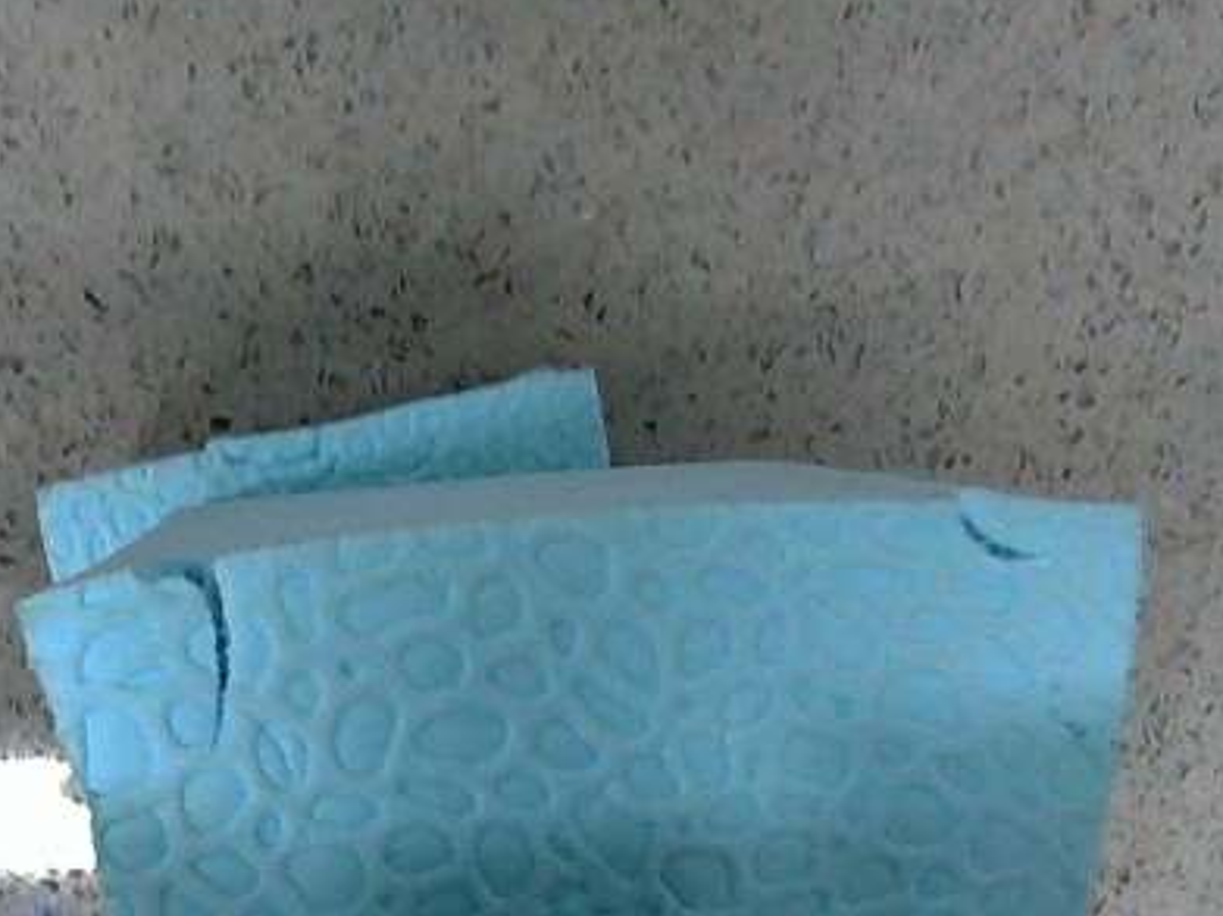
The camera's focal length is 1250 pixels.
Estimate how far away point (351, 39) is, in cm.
17.7
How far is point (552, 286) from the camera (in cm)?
18.6
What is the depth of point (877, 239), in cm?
19.2
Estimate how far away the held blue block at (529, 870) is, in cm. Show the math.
Physical size ≈ 5.5 cm
Edge pixels: (98, 870), (1096, 870)
Apparent size = 1096 - 98 = 998 px
Depth = focal length * physical size / apparent size = 1250 * 5.5 / 998 = 6.9 cm
